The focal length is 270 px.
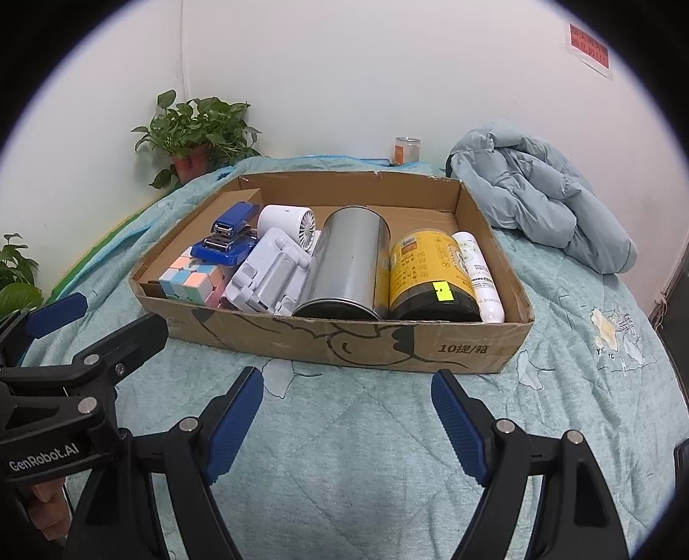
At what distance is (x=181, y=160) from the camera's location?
2.414 ft

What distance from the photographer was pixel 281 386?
0.220 meters

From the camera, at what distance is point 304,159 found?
83.6 cm

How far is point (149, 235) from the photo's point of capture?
0.474m

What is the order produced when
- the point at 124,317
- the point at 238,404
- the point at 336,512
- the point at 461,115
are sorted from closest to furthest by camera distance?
1. the point at 238,404
2. the point at 336,512
3. the point at 124,317
4. the point at 461,115

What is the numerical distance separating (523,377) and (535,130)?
38.45 inches

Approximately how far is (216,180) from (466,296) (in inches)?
29.88

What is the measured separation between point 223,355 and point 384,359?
0.163 metres

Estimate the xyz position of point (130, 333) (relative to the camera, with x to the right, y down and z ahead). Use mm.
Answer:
(-104, 24, 96)

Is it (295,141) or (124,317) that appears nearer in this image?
(124,317)

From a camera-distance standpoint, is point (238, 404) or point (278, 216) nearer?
point (238, 404)

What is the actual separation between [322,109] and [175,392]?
0.935 metres

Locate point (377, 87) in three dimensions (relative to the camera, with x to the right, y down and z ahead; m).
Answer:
(0.109, -0.661, 0.729)

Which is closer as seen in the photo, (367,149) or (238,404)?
(238,404)

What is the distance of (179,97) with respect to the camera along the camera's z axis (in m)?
0.696

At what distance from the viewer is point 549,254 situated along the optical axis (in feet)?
1.298

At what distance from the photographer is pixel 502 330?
17.9 cm

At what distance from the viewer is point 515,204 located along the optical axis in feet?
1.353

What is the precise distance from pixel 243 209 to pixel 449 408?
0.979 feet

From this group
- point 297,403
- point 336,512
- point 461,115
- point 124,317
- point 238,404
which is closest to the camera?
point 238,404

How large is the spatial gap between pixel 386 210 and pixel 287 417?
0.412m

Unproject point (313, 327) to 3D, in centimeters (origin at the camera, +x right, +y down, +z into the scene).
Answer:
(-2.4, 3.7, 20.3)

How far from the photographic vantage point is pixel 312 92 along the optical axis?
763 millimetres
